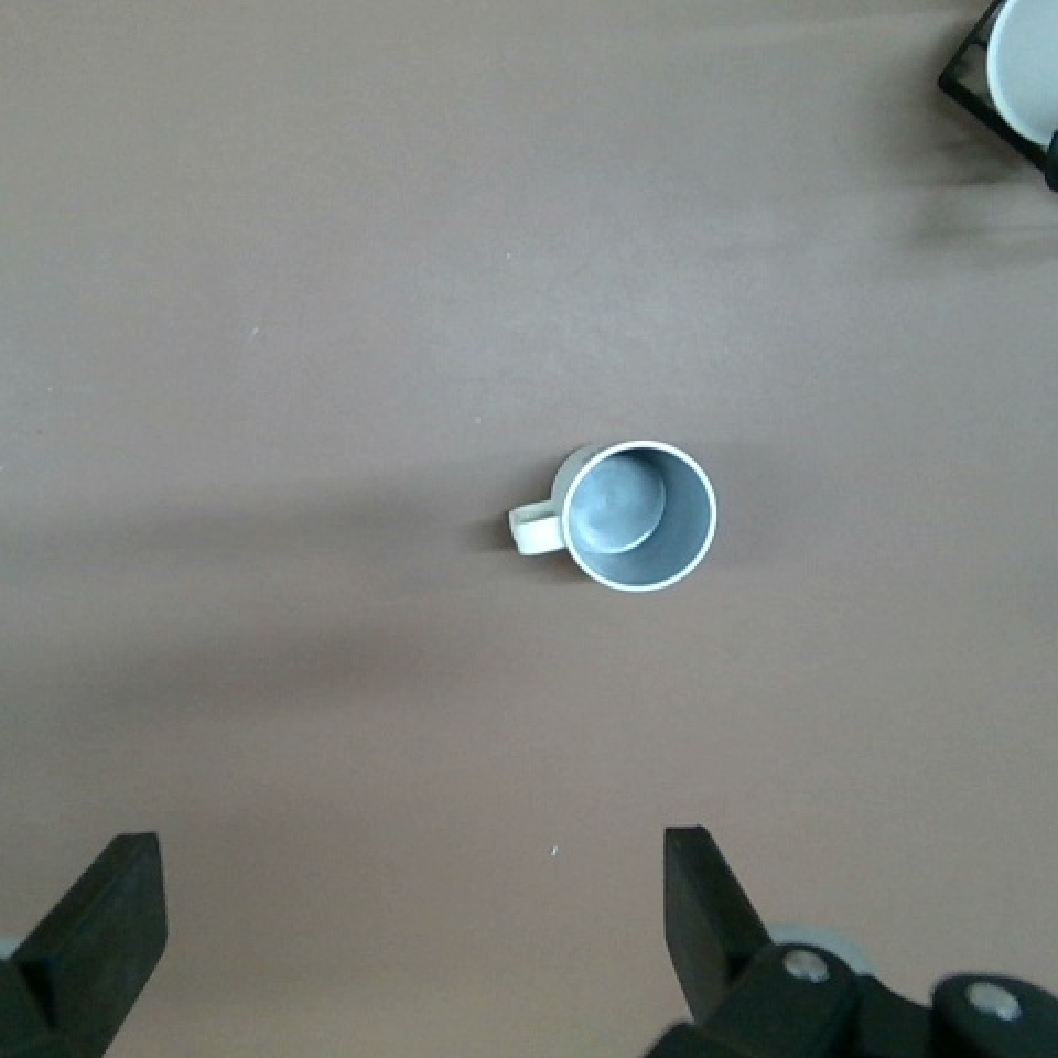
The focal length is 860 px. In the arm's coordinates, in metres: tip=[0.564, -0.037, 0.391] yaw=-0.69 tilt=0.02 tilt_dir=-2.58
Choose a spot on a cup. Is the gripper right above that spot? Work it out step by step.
Cup: pixel (631, 508)
Where the gripper would land: (454, 542)
Offset right in the picture ~ 0.115 m
Offset up in the picture ~ 0.022 m
Picture right, in the arm's axes = (cos(yaw), sin(yaw)) = (cos(-0.69), sin(-0.69)) = (0.771, -0.637)
Picture up, in the arm's axes = (-sin(yaw), cos(yaw)) = (0.637, 0.771)
Move = offset right * picture right + offset up * picture up = 0.115 * (0.771, -0.637) + 0.022 * (0.637, 0.771) = (0.103, -0.056) m
Target = tip + move = (0.564, -0.037) + (0.103, -0.056) = (0.667, -0.093) m
Distance to move = sqrt(0.103**2 + (-0.056)**2) = 0.117 m
Lined up (within 0.02 m)? 0.117 >= 0.02, so no
